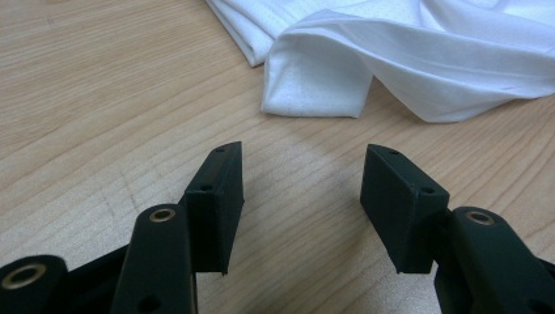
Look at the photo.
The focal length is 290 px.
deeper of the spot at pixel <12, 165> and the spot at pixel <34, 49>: The spot at pixel <34, 49>.
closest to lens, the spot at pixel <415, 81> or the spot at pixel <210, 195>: The spot at pixel <210, 195>.
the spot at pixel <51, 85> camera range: 133 mm.
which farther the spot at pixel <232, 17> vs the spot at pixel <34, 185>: The spot at pixel <232, 17>.
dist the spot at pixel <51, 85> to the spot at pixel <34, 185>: 52 mm.
